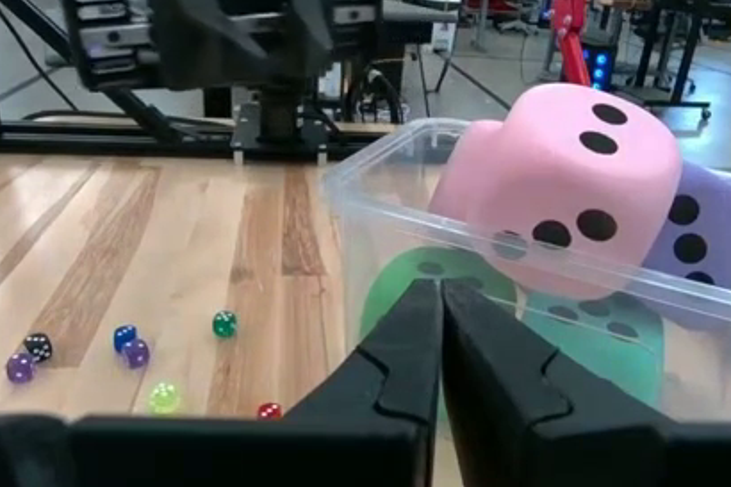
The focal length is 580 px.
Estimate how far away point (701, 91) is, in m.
5.027
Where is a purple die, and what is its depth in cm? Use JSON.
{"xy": [717, 243], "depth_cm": 31.3}
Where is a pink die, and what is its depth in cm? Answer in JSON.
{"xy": [564, 181], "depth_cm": 24.9}
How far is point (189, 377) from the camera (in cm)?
38.3
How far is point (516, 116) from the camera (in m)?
0.267
